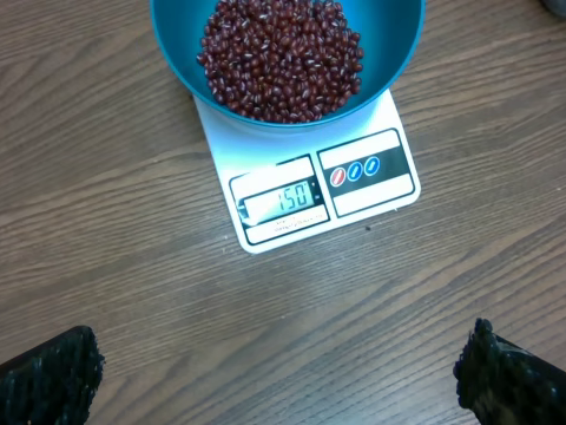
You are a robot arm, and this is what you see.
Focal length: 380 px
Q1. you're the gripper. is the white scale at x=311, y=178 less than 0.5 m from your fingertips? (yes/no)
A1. yes

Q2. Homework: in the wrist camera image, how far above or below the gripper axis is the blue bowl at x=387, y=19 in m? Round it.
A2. up: 0.08 m

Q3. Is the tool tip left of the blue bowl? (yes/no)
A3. yes

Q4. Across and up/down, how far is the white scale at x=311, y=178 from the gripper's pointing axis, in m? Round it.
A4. right: 0.02 m and down: 0.04 m

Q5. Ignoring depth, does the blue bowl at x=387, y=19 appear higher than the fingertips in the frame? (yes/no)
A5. yes

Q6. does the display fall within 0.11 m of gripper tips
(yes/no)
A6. no

